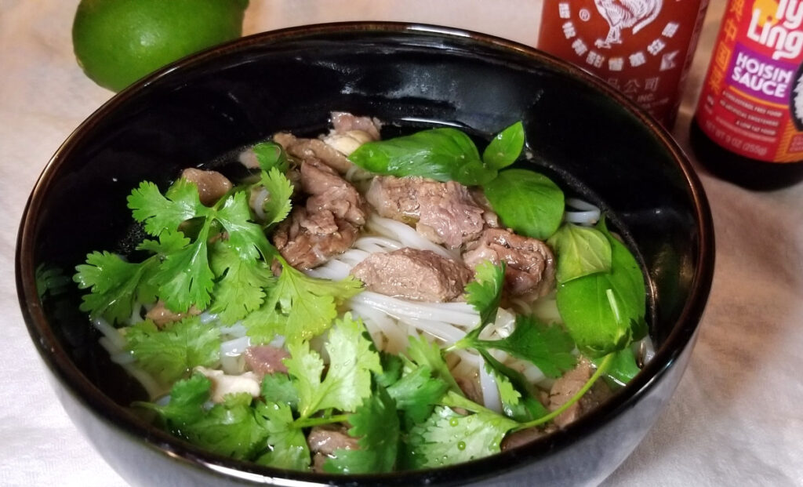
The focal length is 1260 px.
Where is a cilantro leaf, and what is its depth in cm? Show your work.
Pixel: (194, 256)
Edge pixels: (144, 182), (252, 302)
Size in the image = sqrt((252 - 144)**2 + (302 - 182)**2) = 161 px
Physical size ~ 4.7 cm
Depth = focal length * physical size / size in the image = 1260 * 4.7 / 161 = 36.8 cm
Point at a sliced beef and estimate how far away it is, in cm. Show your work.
Pixel: (430, 208)
Edge pixels: (370, 187), (484, 226)
Size in the image = sqrt((484 - 370)**2 + (226 - 187)**2) = 120 px
Physical size ~ 3.8 cm
Depth = focal length * physical size / size in the image = 1260 * 3.8 / 120 = 39.9 cm
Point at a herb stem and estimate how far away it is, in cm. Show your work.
Pixel: (574, 397)
Edge pixels: (517, 430), (615, 354)
Size in the image = sqrt((615 - 517)**2 + (430 - 354)**2) = 124 px
Physical size ~ 3.3 cm
Depth = focal length * physical size / size in the image = 1260 * 3.3 / 124 = 33.5 cm
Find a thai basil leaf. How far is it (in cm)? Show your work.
Pixel: (426, 157)
Edge pixels: (354, 152), (495, 169)
Size in the image = sqrt((495 - 354)**2 + (169 - 152)**2) = 142 px
Physical size ~ 4.6 cm
Depth = focal length * physical size / size in the image = 1260 * 4.6 / 142 = 40.8 cm
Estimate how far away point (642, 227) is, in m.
0.396
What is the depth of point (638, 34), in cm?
43.8
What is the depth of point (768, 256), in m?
0.441
